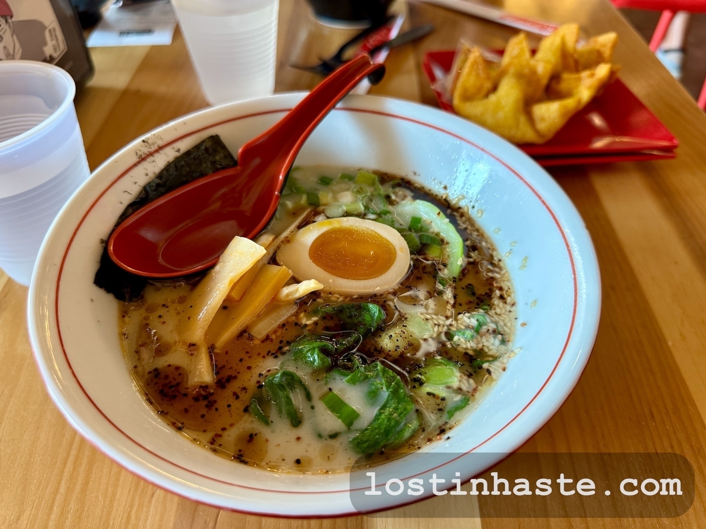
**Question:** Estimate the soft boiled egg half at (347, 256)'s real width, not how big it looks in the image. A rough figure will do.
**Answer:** 34 millimeters

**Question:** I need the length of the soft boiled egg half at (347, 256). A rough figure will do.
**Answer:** 58 millimeters

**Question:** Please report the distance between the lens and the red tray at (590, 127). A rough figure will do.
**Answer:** 295 millimeters

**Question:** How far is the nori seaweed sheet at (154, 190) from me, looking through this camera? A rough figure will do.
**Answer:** 231 millimeters

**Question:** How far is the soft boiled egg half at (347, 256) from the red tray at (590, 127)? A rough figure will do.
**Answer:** 153 millimeters

